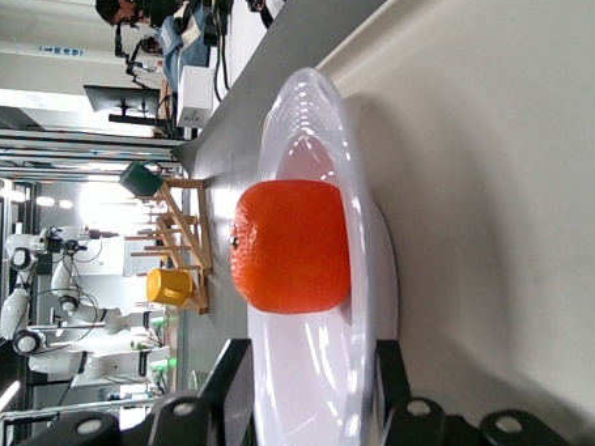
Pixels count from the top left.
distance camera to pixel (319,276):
224 millimetres
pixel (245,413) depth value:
162 millimetres
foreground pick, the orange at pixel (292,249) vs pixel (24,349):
the orange at pixel (292,249)
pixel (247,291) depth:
233 millimetres
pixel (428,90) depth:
192 millimetres
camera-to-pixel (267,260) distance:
222 millimetres
